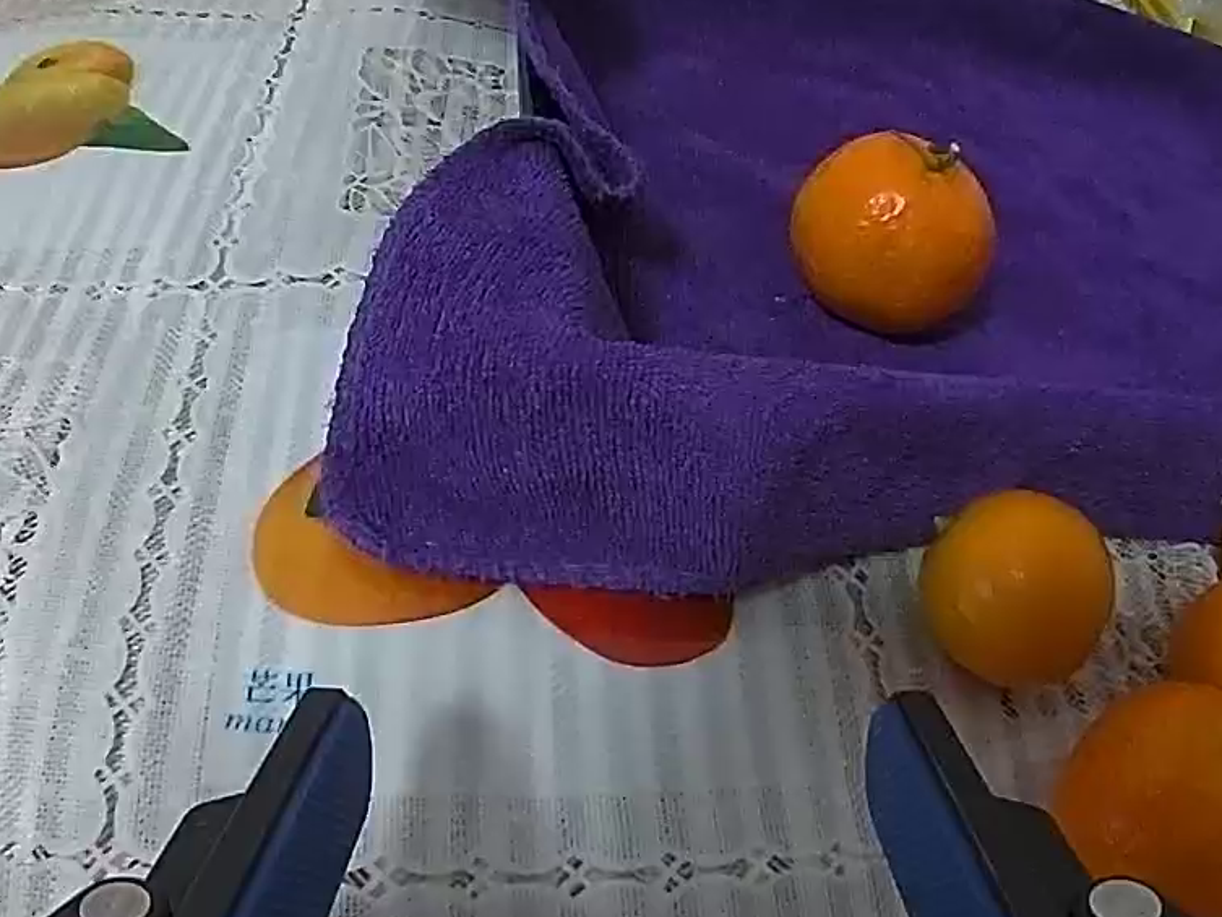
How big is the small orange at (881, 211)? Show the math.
Actual size ≈ 4.2 cm
Edge pixels: (847, 142), (939, 325)
Size in the image = √((939 − 847)² + (325 − 142)²) = 205 px
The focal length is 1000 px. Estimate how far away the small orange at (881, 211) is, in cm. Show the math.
Distance from the camera = focal length × actual size / size in the image = 1000 × 4.2 / 205 = 20.5 cm
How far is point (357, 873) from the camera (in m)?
0.128
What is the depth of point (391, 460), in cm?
15.7
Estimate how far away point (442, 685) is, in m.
0.150
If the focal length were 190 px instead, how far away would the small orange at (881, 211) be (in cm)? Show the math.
Distance from the camera = focal length × actual size / size in the image = 190 × 4.2 / 205 = 3.9 cm
